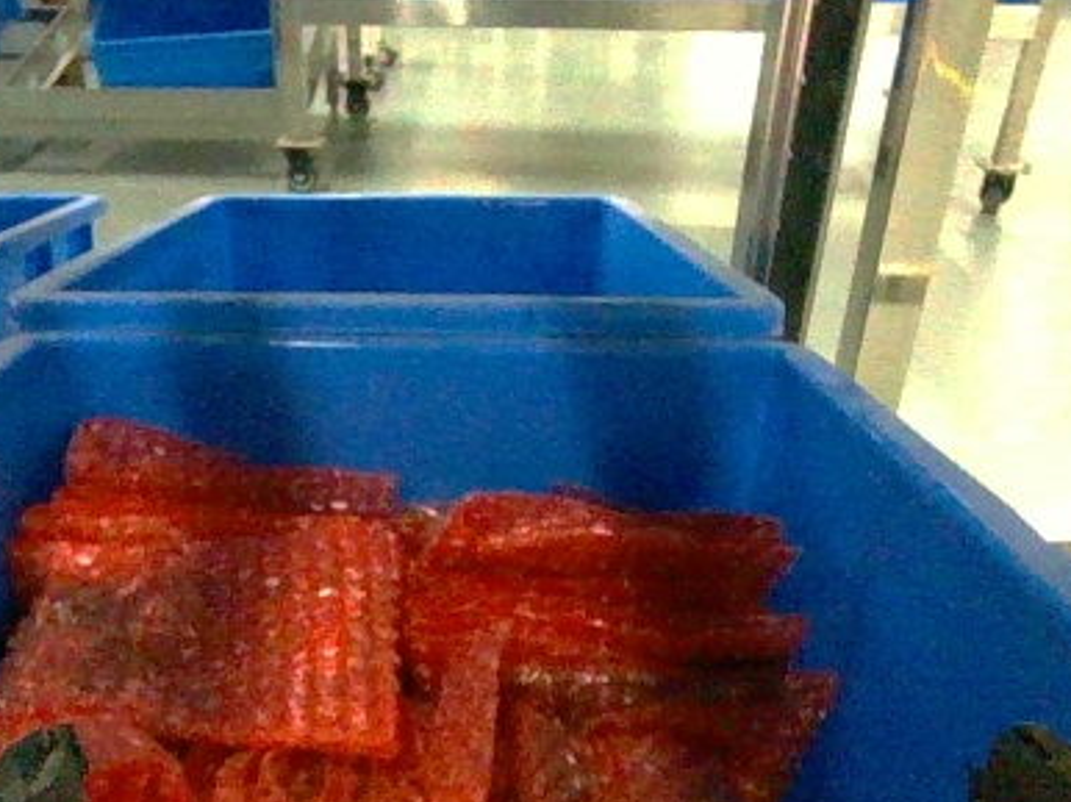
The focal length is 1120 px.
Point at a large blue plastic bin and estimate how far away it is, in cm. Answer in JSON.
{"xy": [473, 265], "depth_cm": 92.9}
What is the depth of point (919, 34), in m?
0.683
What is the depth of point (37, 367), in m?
0.475
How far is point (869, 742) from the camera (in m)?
0.359
